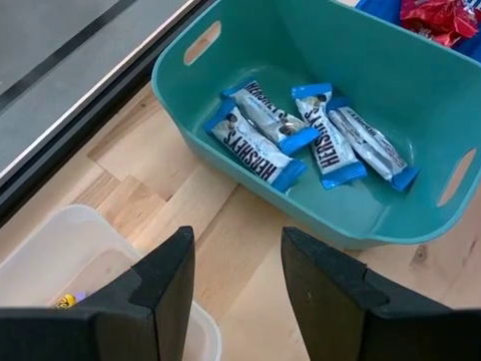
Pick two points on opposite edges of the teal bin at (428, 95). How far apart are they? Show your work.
Physical span: about 20.5 cm
Edge pixels: (176, 38), (475, 188)
Span in the image = sqrt((475 - 176)^2 + (188 - 38)^2) = 335 px
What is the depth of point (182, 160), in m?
0.28
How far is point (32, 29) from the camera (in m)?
1.58
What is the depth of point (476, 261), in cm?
23.2
